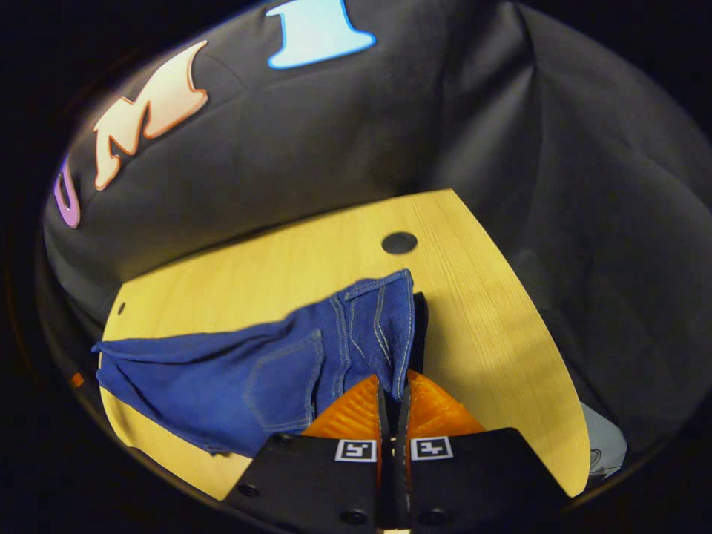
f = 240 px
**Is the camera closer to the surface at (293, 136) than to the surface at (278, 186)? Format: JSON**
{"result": true}

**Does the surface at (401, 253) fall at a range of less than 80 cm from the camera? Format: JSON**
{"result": true}

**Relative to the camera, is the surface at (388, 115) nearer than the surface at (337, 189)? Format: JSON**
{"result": true}

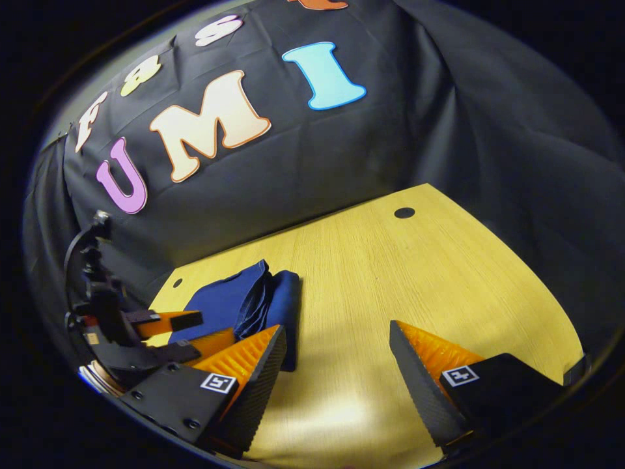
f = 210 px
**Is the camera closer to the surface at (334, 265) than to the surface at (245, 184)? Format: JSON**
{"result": true}

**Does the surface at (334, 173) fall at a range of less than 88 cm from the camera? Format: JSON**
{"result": true}

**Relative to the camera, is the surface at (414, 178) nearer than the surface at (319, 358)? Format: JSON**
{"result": false}

